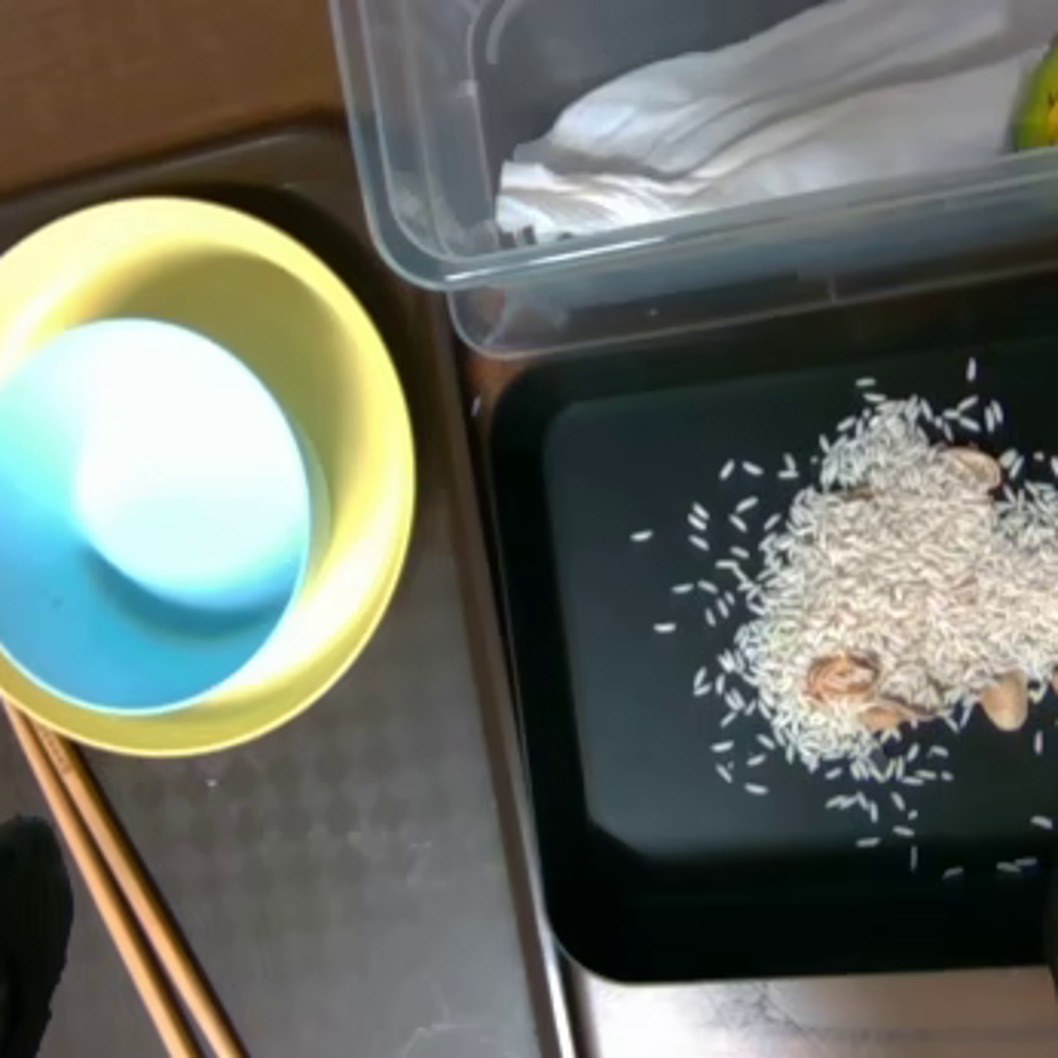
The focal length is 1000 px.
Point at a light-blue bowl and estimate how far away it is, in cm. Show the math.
Position in the image: (136, 503)
Endpoints: (0, 648), (261, 386)
Apparent size = sqrt((261 - 0)^2 + (648 - 386)^2) = 370 px
Real size: about 11.8 cm
Distance from the camera = focal length * real size / apparent size = 1000 * 11.8 / 370 = 31.9 cm
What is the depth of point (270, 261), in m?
0.33
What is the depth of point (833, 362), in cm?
31.1
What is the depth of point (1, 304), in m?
0.34
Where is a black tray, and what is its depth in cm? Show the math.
Position in the image: (713, 885)
Endpoints: (1005, 292), (1034, 961)
Apparent size = sqrt((1034 - 1005)^2 + (961 - 292)^2) = 670 px
Real size: about 19.9 cm
Distance from the camera = focal length * real size / apparent size = 1000 * 19.9 / 670 = 29.7 cm
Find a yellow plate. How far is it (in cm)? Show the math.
Position in the image: (175, 261)
Endpoints: (160, 200), (160, 753)
Apparent size = 753 - 200 = 553 px
Real size: about 18.6 cm
Distance from the camera = focal length * real size / apparent size = 1000 * 18.6 / 553 = 33.6 cm
